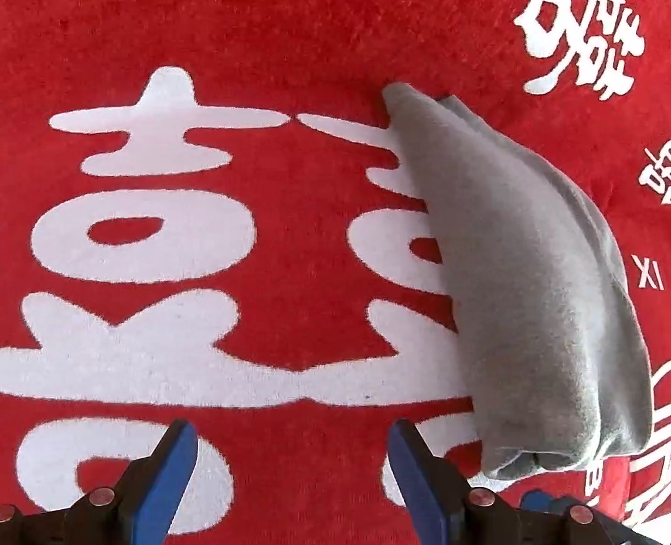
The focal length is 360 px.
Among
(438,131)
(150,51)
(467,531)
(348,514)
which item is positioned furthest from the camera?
(438,131)

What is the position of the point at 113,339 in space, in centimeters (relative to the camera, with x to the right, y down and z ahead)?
(-11.1, 3.0, 15.5)

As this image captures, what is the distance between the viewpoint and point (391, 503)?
0.536ft

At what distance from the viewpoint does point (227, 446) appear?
0.152 m

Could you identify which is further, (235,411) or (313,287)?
(313,287)

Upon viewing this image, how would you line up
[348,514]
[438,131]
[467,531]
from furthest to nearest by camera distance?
[438,131] > [348,514] > [467,531]

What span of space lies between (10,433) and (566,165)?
545 millimetres

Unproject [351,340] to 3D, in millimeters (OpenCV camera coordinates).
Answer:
(9, 36, 193)

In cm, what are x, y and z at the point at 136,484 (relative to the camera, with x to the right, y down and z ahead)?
(-4.8, 5.0, 6.7)

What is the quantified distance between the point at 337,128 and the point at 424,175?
2.90 inches

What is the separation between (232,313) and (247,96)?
0.560 ft

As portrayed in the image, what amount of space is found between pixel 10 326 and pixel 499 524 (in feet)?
0.755

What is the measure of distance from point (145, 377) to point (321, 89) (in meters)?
0.239

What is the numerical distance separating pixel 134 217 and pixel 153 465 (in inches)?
6.10

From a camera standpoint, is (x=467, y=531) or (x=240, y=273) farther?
(x=240, y=273)

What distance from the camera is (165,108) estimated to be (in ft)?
0.741

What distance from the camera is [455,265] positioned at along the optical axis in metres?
0.225

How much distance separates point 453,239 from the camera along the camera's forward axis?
229mm

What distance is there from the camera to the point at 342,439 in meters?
0.170

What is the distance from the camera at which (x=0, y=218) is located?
15.9 cm

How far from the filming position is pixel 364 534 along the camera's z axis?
153 mm

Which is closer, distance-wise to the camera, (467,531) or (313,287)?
(467,531)

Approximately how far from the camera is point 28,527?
0.148 feet
